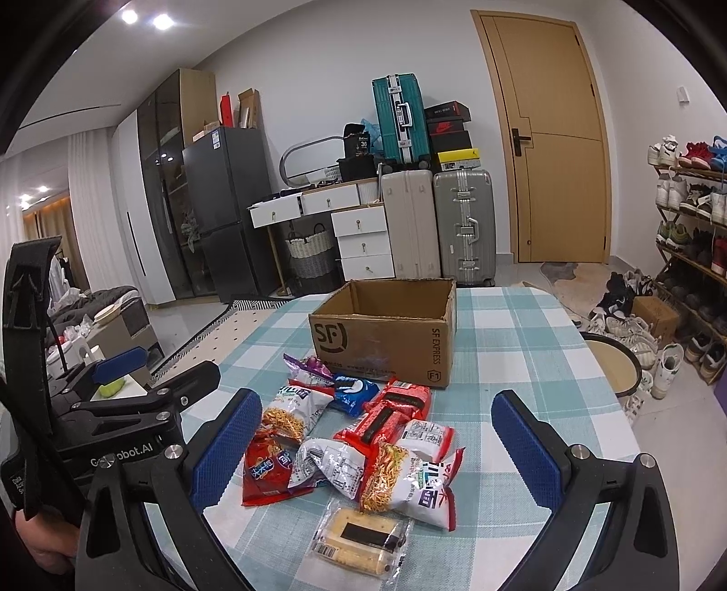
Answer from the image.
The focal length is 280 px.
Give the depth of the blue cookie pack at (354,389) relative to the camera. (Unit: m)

0.354 metres.

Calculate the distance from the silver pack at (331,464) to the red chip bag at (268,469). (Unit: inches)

2.7 inches.

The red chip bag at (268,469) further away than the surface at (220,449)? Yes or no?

Yes.

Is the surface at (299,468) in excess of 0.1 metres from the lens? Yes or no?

Yes.

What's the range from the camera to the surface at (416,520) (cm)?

19.4 centimetres.

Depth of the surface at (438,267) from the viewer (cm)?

172.9 centimetres.

